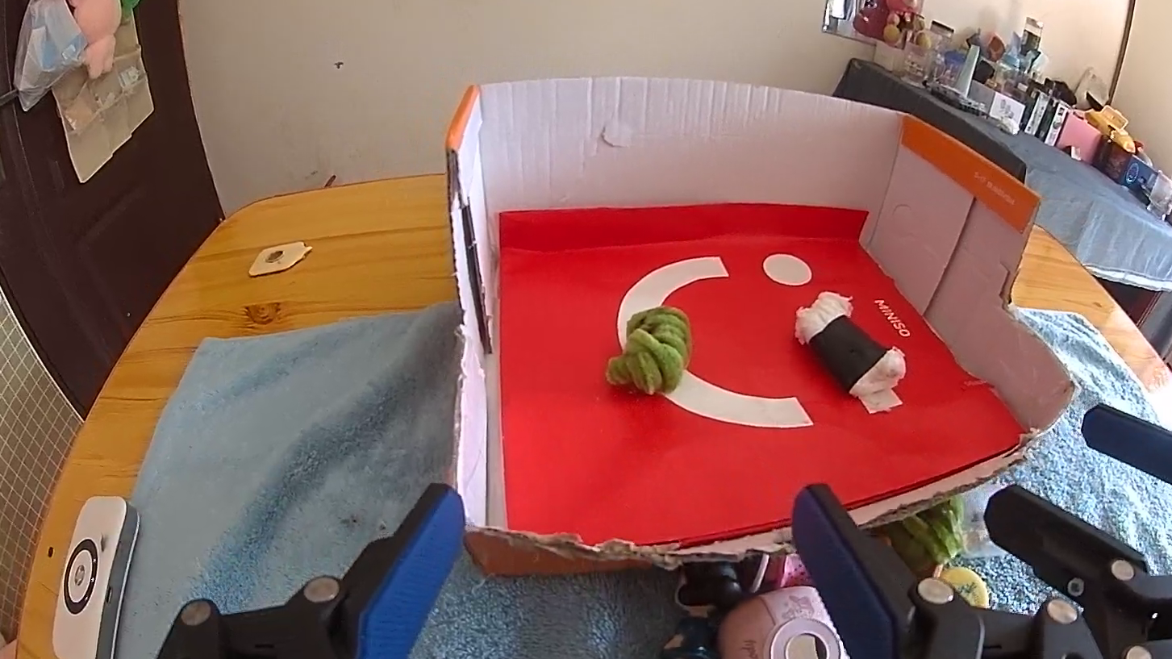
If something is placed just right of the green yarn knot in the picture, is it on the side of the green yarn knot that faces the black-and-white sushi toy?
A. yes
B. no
A. yes
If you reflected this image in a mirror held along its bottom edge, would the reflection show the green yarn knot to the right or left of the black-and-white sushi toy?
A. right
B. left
B. left
